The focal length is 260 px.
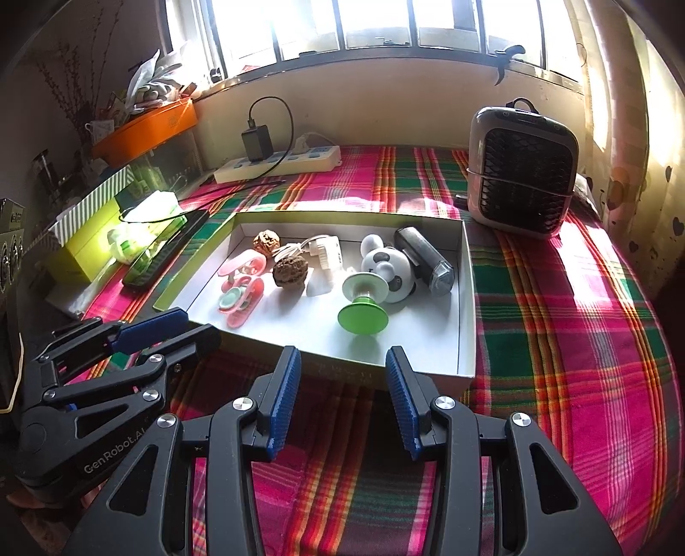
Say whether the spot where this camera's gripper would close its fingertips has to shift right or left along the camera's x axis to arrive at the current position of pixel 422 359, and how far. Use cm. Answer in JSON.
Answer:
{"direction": "right", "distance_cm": 5.3}

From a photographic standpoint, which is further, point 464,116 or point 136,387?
point 464,116

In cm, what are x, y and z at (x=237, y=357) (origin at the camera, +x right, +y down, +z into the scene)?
(-7.8, 5.3, 18.4)

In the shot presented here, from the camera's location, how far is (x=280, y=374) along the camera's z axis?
9.4 centimetres

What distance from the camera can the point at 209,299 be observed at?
229 mm

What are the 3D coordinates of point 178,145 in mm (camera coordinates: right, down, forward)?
(-373, -325, 457)

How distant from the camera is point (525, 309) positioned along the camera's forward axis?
0.575 ft

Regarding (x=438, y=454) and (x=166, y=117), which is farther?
(x=166, y=117)

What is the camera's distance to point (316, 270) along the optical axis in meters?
0.237

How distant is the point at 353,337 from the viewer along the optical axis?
0.604ft

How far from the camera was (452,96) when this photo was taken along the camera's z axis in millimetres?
373

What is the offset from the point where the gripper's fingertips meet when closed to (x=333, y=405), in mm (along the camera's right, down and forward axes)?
(-6, 37, 23)

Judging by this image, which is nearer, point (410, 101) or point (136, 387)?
point (136, 387)

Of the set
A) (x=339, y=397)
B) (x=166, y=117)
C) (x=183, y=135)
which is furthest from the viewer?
(x=183, y=135)

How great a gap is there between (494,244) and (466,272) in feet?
0.289

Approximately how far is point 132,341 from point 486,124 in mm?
323

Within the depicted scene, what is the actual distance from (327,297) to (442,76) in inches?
18.62

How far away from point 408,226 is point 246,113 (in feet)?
1.640

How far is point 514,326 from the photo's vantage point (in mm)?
167

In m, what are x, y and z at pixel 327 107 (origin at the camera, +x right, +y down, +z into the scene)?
(-0.026, -0.367, 0.449)

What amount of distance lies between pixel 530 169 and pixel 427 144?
33.6 centimetres

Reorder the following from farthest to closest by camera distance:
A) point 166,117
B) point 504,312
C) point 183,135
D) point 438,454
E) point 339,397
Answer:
point 183,135 → point 166,117 → point 504,312 → point 339,397 → point 438,454

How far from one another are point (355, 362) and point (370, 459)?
6.0 cm

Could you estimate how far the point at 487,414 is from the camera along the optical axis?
0.129 meters

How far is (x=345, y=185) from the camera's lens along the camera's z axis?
0.359 m

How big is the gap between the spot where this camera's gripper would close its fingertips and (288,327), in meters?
0.079

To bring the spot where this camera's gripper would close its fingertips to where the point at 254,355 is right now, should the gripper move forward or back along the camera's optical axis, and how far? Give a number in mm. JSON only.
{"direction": "forward", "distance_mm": 42}
